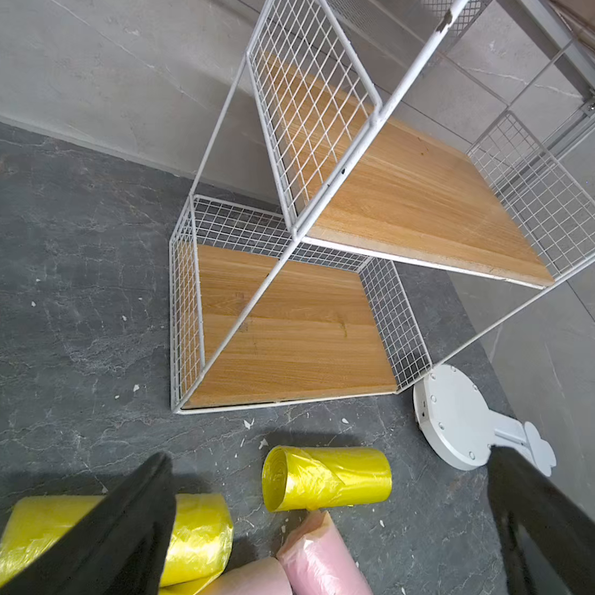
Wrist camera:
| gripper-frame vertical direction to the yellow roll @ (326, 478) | down |
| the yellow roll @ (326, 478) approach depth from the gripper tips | 6 inches |
